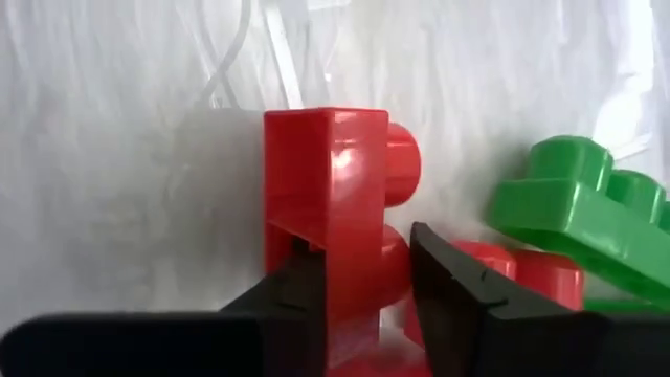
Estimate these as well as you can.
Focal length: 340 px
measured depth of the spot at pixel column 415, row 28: 12.0 centimeters
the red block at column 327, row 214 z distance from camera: 7.5 centimeters
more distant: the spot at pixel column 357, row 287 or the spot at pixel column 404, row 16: the spot at pixel column 404, row 16
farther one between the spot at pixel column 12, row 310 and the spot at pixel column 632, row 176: the spot at pixel column 632, row 176
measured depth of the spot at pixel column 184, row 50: 10.2 centimeters
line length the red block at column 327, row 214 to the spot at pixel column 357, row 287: 2.0 centimeters
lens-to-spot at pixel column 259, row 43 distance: 10.7 centimeters
